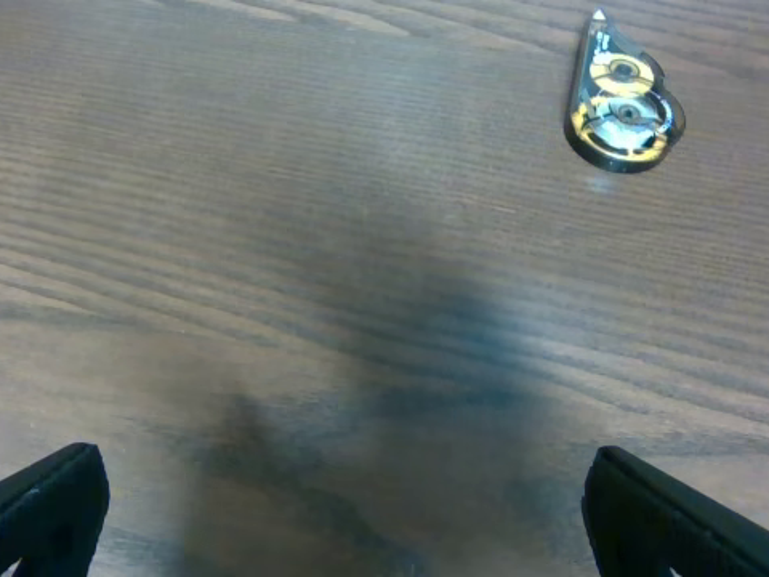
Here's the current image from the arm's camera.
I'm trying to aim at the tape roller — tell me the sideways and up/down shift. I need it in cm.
12.3 to the right, 4.2 up
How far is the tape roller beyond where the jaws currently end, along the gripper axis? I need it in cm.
16.5
